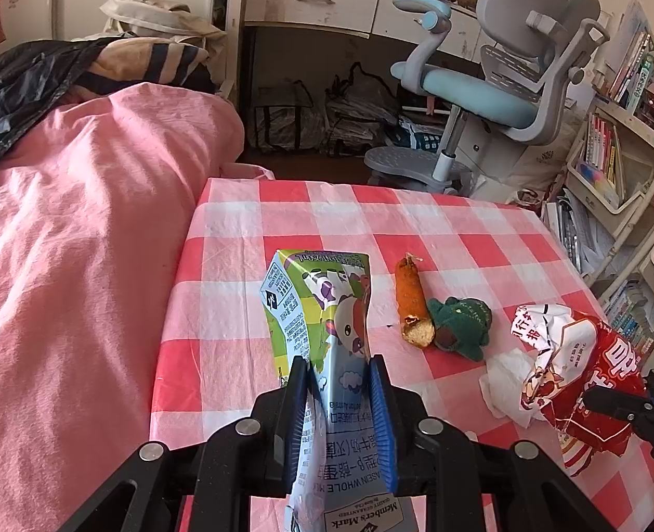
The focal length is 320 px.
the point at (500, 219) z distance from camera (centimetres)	40.9
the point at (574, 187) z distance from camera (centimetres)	77.0
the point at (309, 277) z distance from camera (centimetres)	12.1
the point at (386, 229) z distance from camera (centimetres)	34.5
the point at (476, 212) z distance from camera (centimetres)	40.8
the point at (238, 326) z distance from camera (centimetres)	23.3
